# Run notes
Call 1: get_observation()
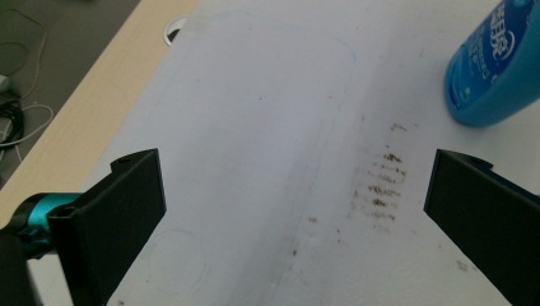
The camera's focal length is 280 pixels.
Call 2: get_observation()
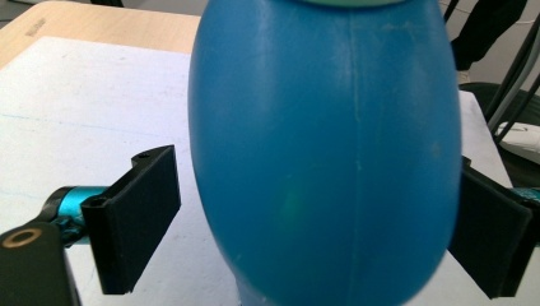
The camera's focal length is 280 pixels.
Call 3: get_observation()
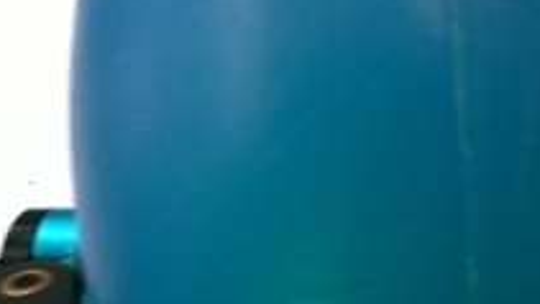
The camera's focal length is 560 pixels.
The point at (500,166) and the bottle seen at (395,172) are 10 mm apart.
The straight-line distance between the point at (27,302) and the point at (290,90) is 53 mm.
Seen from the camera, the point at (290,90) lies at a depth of 55 mm.
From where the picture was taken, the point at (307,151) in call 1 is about 266 mm away.
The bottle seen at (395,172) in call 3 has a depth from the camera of 54 mm.
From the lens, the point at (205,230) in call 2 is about 197 mm away.
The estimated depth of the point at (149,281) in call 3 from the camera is 64 mm.
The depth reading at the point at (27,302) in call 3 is 81 mm.
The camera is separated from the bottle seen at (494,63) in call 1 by 215 mm.
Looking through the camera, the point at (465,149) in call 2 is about 247 mm away.
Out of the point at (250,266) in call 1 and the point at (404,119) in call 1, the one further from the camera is the point at (404,119) in call 1.
